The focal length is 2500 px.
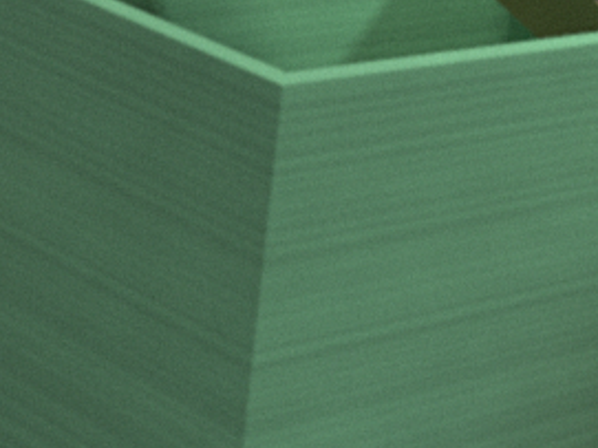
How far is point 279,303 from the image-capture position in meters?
0.569

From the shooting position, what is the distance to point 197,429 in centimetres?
58.8

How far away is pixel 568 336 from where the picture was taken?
25.38 inches

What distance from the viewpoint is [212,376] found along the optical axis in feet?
1.905

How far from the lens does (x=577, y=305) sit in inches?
25.31

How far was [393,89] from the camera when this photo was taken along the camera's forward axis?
0.571m
